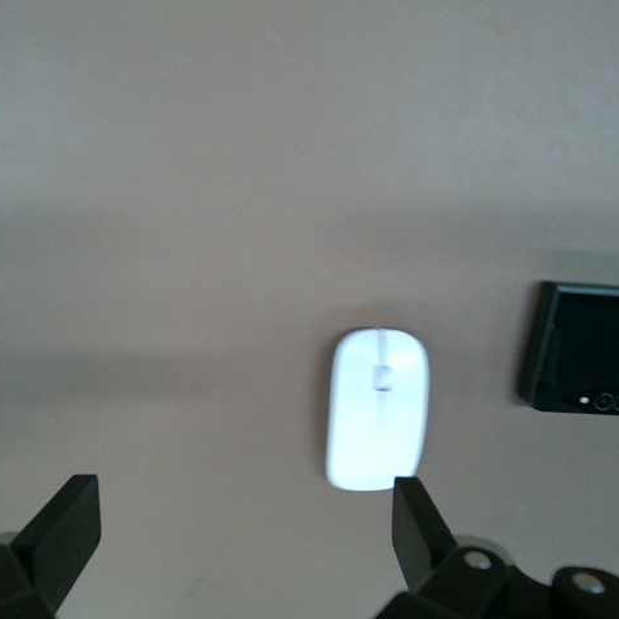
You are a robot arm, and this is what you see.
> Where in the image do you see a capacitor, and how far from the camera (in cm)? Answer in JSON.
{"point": null, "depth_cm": null}
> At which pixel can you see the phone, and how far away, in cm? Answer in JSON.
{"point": [592, 365], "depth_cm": 30.8}
